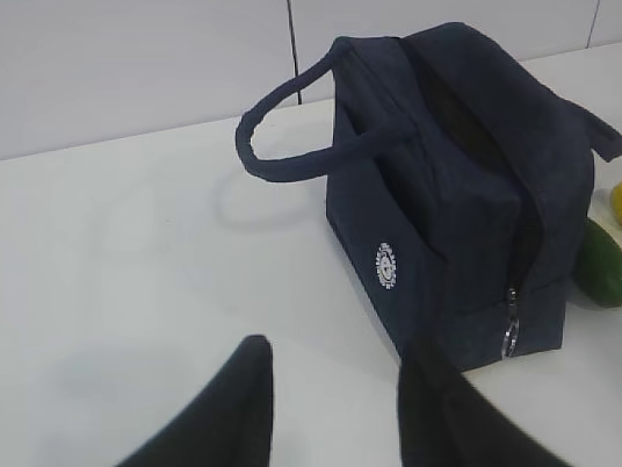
Input: Question for the scene: gripper goes 27 inches ahead in its facing direction — is the cucumber still beyond it? Answer yes or no.
Output: no
Input: The cucumber, relative to the gripper: left side or right side?
Output: right
